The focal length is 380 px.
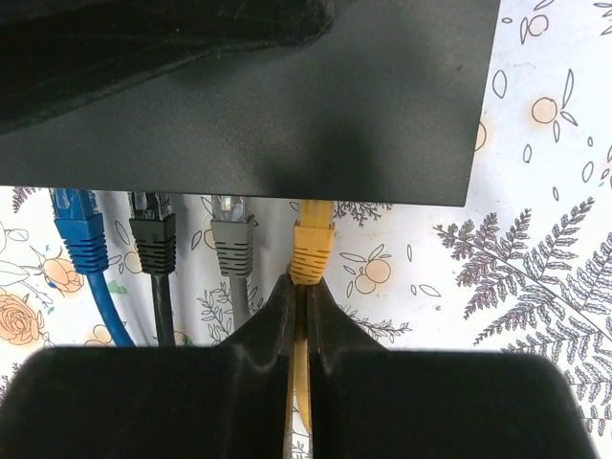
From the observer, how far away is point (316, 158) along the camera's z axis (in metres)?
0.11

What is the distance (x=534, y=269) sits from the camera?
0.14 metres

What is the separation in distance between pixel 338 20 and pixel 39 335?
188 millimetres

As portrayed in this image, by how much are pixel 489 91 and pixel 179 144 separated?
102mm

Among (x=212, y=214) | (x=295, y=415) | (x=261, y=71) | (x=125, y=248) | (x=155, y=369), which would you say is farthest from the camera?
(x=125, y=248)

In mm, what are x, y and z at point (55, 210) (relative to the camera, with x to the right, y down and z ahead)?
(-91, -8, 136)

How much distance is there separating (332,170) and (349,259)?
0.05 meters

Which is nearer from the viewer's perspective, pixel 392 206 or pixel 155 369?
pixel 155 369

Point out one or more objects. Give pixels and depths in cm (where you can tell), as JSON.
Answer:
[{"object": "switch", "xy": [287, 124], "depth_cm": 10.9}, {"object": "yellow cable", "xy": [300, 382]}]

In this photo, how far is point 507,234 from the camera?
0.14 metres

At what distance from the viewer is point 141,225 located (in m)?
0.13

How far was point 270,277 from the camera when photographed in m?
0.15

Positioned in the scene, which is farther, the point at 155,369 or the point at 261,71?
the point at 261,71

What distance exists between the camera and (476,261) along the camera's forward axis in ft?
0.47

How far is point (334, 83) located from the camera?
104mm

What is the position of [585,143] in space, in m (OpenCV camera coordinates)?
(0.095, -0.031, 0.126)

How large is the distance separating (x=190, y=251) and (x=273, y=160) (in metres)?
0.06

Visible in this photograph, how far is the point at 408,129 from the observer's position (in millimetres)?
107
